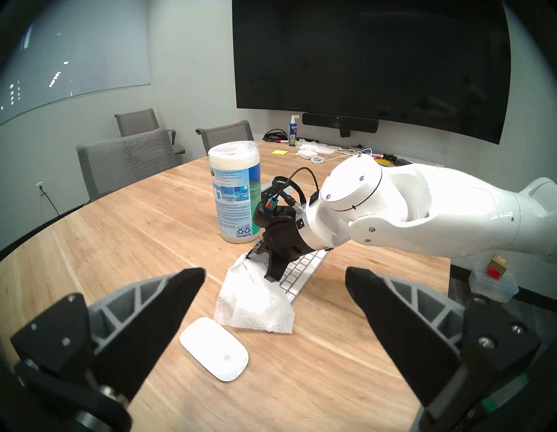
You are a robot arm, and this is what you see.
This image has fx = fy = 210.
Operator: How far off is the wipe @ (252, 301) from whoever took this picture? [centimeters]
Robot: 34.9 cm.
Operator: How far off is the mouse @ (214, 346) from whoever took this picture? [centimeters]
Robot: 28.1 cm.
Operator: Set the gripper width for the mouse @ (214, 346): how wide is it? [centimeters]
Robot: 5.7 cm.
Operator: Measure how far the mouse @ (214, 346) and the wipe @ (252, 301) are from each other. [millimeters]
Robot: 93 mm.
